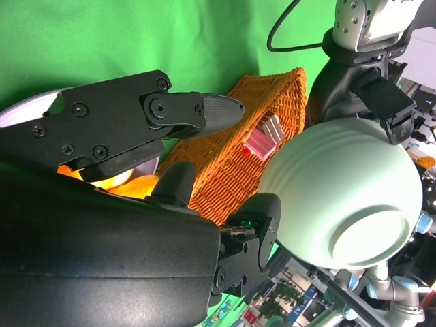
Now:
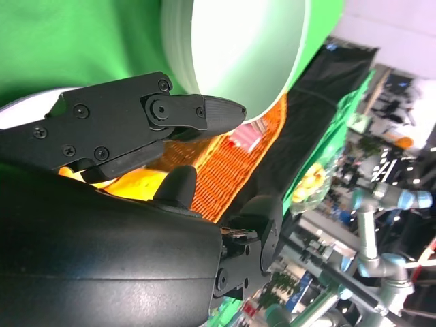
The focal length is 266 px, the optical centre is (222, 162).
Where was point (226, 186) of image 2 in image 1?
[237, 193]
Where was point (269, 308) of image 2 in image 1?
[271, 319]
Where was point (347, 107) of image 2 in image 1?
hidden
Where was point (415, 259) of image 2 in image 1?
[428, 285]
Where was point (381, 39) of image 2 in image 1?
[410, 53]
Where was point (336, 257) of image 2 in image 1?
[344, 274]
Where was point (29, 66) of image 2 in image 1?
[50, 63]
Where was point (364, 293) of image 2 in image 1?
[371, 316]
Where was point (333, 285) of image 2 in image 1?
[338, 304]
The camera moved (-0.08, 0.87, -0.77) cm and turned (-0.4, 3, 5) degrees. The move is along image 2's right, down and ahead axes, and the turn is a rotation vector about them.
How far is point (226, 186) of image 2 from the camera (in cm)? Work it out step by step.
Same point in image 1: (237, 193)
Lens distortion: small
Without the rotation = (237, 193) rotated by (0.4, -3, -5) degrees = (226, 190)
Disparity in y = 190 - 186 = 4 px, too small to triangulate
Depth by eye ≈ 49.7 cm
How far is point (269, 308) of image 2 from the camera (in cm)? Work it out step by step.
Same point in image 1: (271, 319)
Lens distortion: small
Without the rotation = (271, 319) rotated by (0.4, -3, -5) degrees = (270, 311)
Disparity in y = 311 - 308 = 3 px, too small to triangulate
Depth by eye ≈ 144.9 cm
